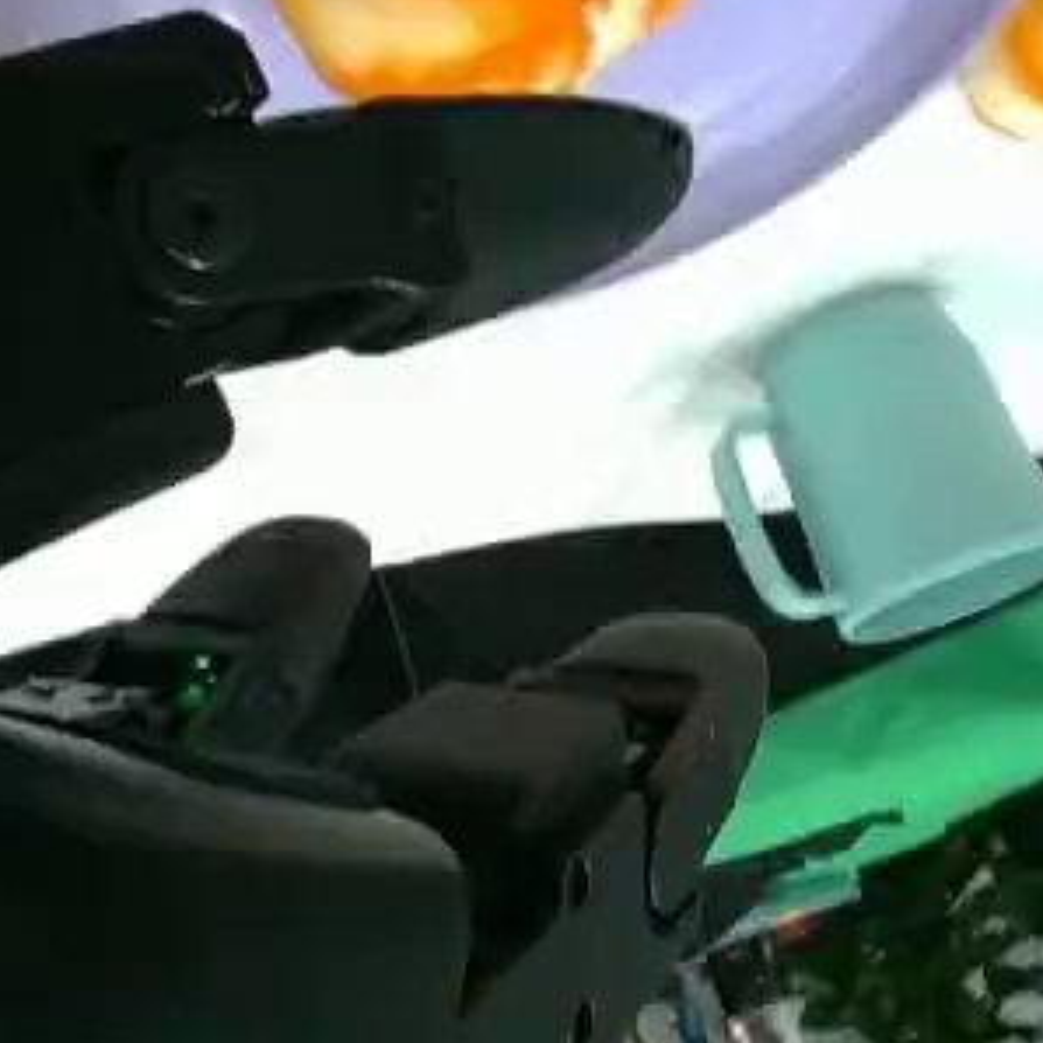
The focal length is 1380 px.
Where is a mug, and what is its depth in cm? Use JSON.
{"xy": [929, 512], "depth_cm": 42.2}
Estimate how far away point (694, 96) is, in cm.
29.7
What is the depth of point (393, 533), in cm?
49.9
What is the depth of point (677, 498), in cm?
56.4
